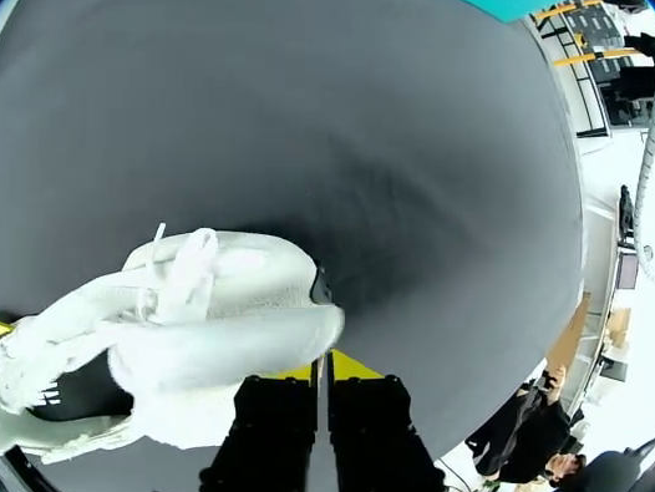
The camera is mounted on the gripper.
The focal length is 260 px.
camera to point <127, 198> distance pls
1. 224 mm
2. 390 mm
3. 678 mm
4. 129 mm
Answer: 4
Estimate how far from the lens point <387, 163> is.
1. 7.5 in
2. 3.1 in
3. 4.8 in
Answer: 1
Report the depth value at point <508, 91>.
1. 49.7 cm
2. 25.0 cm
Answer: 2
